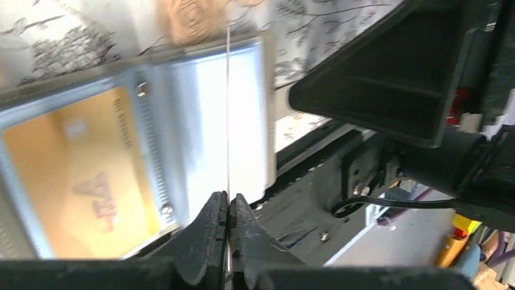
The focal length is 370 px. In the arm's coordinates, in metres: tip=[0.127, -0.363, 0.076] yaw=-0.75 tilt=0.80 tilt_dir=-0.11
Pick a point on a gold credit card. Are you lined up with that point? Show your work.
Gold credit card: at (73, 146)
Going straight down, the gripper lands at: (150, 150)
Error right in the image ≈ -0.038 m
Error up in the image ≈ 0.012 m
Image right, in the arm's axes = (cos(yaw), sin(yaw)) = (cos(-0.75), sin(-0.75)) = (0.732, -0.682)
Image up, in the arm's axes = (-sin(yaw), cos(yaw)) = (0.682, 0.732)
Move = error right × image right + error up × image up = -0.038 × (0.732, -0.682) + 0.012 × (0.682, 0.732) = (-0.020, 0.035) m
Goal = tip + move = (0.127, -0.363) + (-0.020, 0.035) = (0.107, -0.328) m
Distance to move = √((-0.020)² + 0.035²) = 0.040 m
Lined up (within 0.02 m)? 0.040 ≥ 0.02, so no
